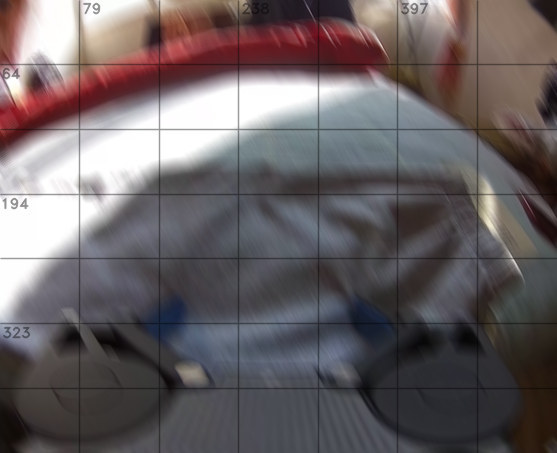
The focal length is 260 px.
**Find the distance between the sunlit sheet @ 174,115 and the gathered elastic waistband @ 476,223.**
Looks like 462 mm.

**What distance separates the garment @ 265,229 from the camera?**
Depth: 184 mm.

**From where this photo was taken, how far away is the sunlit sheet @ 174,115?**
Maybe 402 mm.

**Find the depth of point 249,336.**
Around 130 mm.

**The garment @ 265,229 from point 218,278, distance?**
About 50 mm apart.

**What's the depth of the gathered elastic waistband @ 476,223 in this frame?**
About 149 mm.

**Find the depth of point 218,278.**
Its depth is about 158 mm.

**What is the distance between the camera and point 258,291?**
Looks like 151 mm.

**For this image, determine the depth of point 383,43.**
Approximately 1823 mm.

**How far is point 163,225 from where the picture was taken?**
Approximately 187 mm.

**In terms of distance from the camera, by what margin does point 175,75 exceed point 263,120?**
Something like 309 mm.

